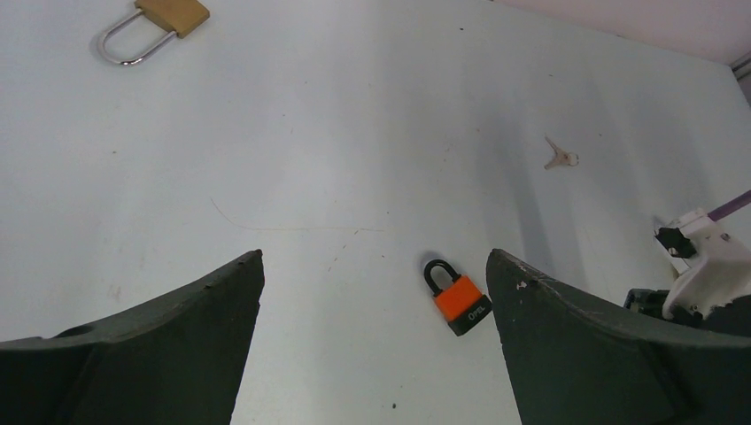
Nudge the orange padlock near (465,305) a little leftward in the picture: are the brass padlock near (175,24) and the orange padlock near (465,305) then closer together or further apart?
closer together
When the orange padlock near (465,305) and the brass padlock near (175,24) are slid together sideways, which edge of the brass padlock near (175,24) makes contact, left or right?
right
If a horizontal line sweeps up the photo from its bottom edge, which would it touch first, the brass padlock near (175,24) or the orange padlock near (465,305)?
the orange padlock
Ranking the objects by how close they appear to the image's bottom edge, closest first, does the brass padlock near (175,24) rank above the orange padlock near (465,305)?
no
